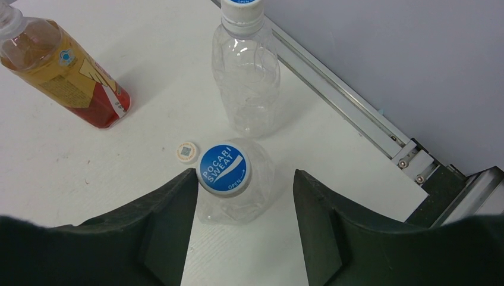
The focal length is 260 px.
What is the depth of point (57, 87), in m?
0.277
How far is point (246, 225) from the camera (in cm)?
32.3
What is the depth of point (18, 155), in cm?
36.7
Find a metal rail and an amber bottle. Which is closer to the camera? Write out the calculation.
Metal rail: at (351, 101), depth ≈ 39.9 cm
Amber bottle: at (60, 74), depth ≈ 26.7 cm
Depths: 26.7 < 39.9
Closer: amber bottle
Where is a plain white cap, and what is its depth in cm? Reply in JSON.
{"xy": [186, 152], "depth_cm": 35.8}
